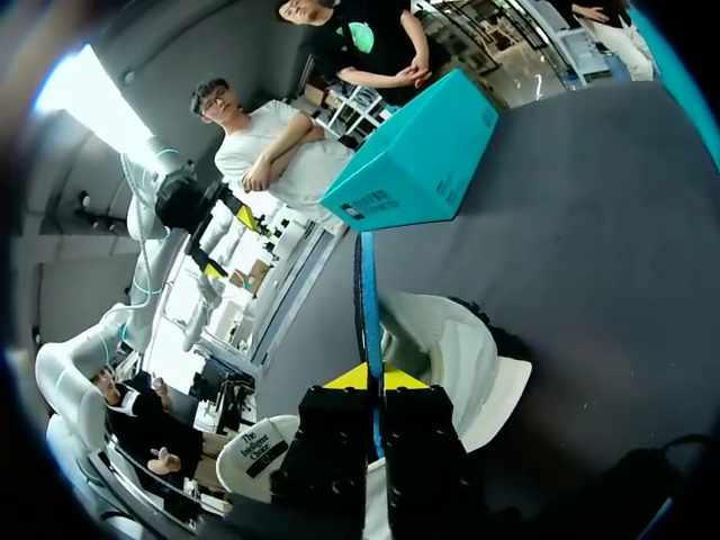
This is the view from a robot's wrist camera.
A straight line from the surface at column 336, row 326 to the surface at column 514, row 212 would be 36.2 centimeters long.
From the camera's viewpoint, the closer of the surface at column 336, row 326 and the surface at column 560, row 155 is the surface at column 560, row 155.
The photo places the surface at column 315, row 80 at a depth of 326.8 centimeters.
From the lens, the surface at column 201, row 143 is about 298.8 centimeters away.
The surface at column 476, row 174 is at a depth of 33.5 centimeters.
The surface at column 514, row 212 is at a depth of 23.5 centimeters.
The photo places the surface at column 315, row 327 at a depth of 53.6 centimeters.
